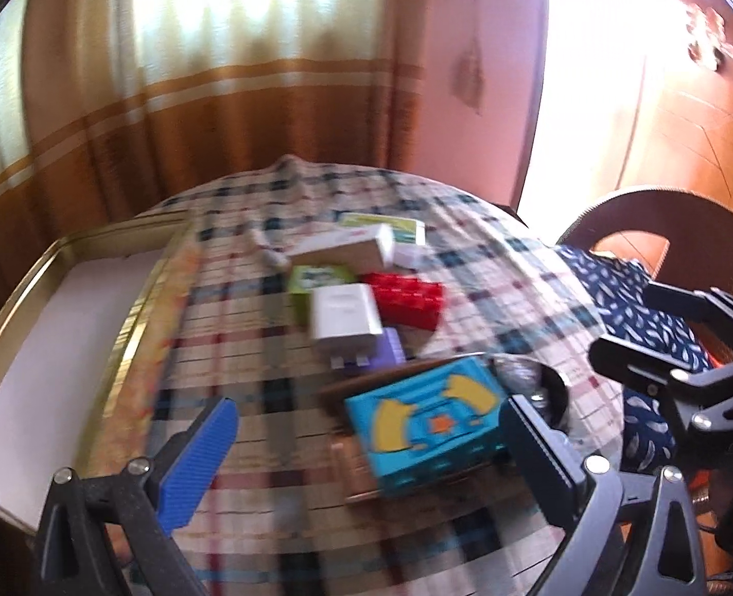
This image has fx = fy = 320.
Prompt: From where the camera sits, does the blue box @ x=428, y=428 lie nearer than the gold tin @ x=124, y=333? (yes/no)
Response: yes

Prompt: Give the depth of the point at x=365, y=493 relative to the camera. A rough figure will do.
Response: 5 inches

Prompt: Nearer to camera: the point at x=441, y=486, or the point at x=375, y=574?
Response: the point at x=375, y=574

Prompt: In this photo, does the point at x=312, y=166 lie less than 10 inches from the point the shot was taken from? (yes/no)
Response: no

Prompt: depth from camera for the point at x=510, y=146
A rough figure will do.
Response: 36 inches

Prompt: Which lies at a shorter distance from the camera: the point at x=334, y=314 or the point at x=230, y=193?
Response: the point at x=334, y=314

